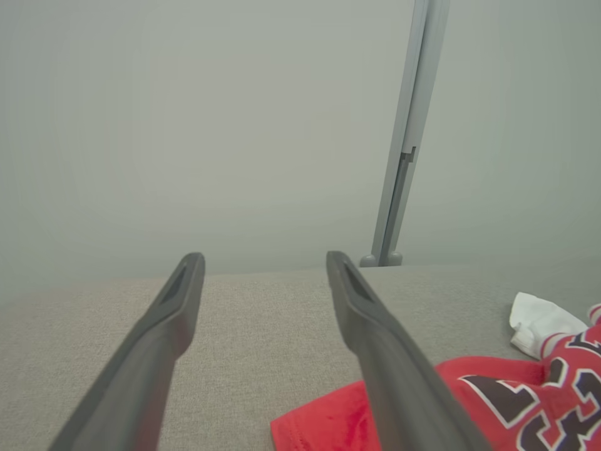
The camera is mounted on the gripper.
The range offset of pixel column 151, row 74 beyond the garment seen at column 559, row 388 is 32.3cm.
Of the two, pixel column 45, row 158 and pixel column 559, row 330, the one nearest the camera is pixel column 559, row 330.
The Euclidean distance from the garment seen at column 559, row 388 to pixel column 45, row 158 measures 74.8cm.
Pixel column 566, row 171 is at a depth of 81.5cm.
From the lens, pixel column 56, row 103 is about 49.6cm away.
The distance from the camera to pixel column 503, row 174 exceeds that to pixel column 104, row 106 by 26.2cm.
